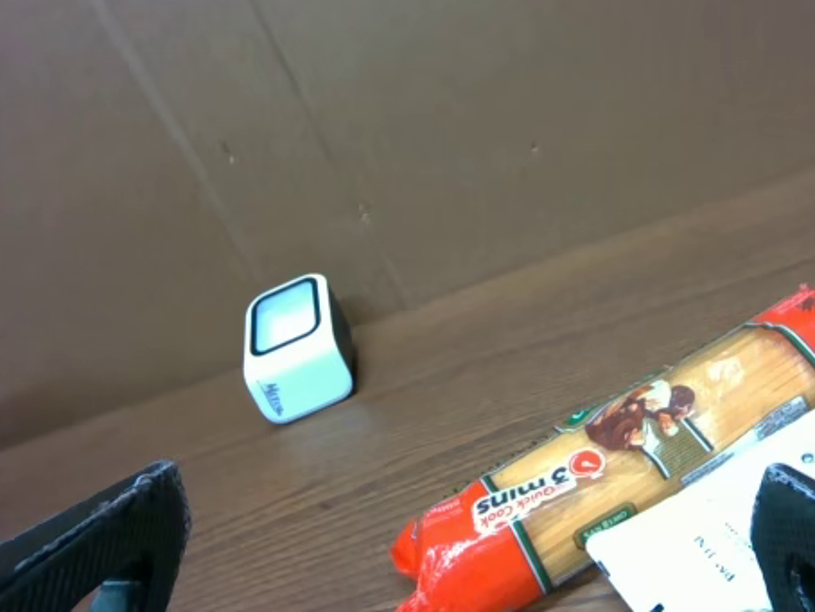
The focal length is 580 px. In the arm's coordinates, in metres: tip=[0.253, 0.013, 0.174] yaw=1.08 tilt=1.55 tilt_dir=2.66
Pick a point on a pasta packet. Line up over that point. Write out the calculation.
Pasta packet: pixel (492, 548)
Where the gripper would land: below the image
Gap right in the image: about -0.051 m
Gap up in the image: about 0.126 m
Image right, in the arm's axes = (cos(yaw), sin(yaw)) = (cos(1.08), sin(1.08)) = (0.471, 0.882)
Image up, in the arm's axes = (-sin(yaw), cos(yaw)) = (-0.882, 0.471)
Move = gap right * image right + gap up * image up = -0.051 * (0.471, 0.882) + 0.126 * (-0.882, 0.471) = (-0.135, 0.014) m
Target = tip + move = (0.253, 0.013) + (-0.135, 0.014) = (0.118, 0.027) m
Length of the move = sqrt((-0.135)^2 + 0.014^2) = 0.136 m
Lined up already (within 0.02 m)? 0.136 >= 0.02, so no
